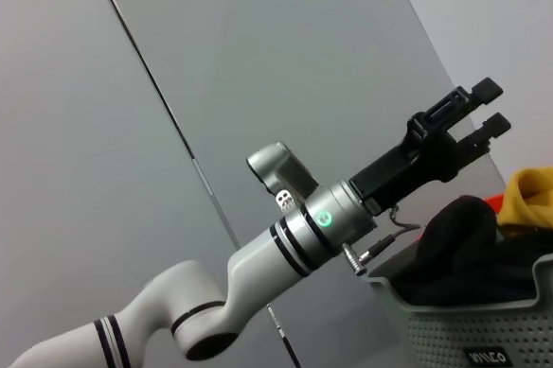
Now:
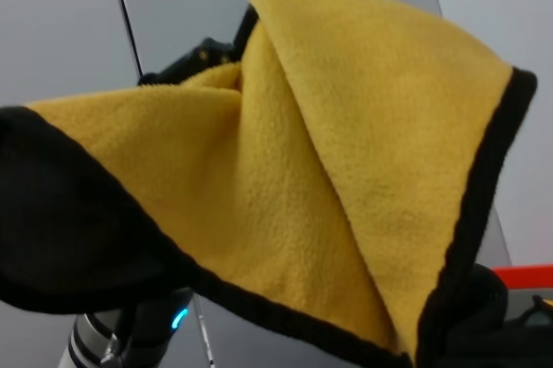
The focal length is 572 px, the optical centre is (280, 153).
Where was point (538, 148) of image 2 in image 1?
[505, 93]
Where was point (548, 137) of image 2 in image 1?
[511, 82]
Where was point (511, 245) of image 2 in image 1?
[502, 176]
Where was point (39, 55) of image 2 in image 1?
[78, 109]
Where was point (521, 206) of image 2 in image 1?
[503, 143]
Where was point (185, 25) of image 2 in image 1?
[189, 55]
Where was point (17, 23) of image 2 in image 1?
[54, 87]
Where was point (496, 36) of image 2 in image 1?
[451, 5]
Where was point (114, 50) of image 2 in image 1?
[137, 91]
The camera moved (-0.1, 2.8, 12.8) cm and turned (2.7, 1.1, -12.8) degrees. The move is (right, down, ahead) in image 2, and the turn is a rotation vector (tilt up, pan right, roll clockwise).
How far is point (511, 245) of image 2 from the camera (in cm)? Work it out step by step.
Match in image 1: (502, 176)
Lens distortion: small
Corrected for the turn = (502, 176) rotated by (-2.7, -1.1, 12.8) degrees = (477, 250)
Disparity in x = 477 − 511 = -34 px
Pixels from centre = 477 − 280 = 197 px
Depth = (focal length × move right − pixels from centre × move ahead) / disparity = (572 × (-0.1) − 197 × 12.8) / (-34) = (-57.2 − 2521.6) / (-34) = -2578.8 / (-34) = 75.8 cm
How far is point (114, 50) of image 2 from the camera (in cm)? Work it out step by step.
Match in image 1: (137, 91)
Lens distortion: small
Corrected for the turn = (137, 91) rotated by (-2.7, -1.1, 12.8) degrees = (140, 86)
Disparity in y = 86 − 50 = 36 px
Pixels from centre = 86 − 153 = -67 px
Depth = (focal length × move down − pixels from centre × move ahead) / disparity = (572 × 2.8 − (-67) × 12.8) / 36 = (1601.6 − (-857.6)) / 36 = 2459.2 / 36 = 68.3 cm
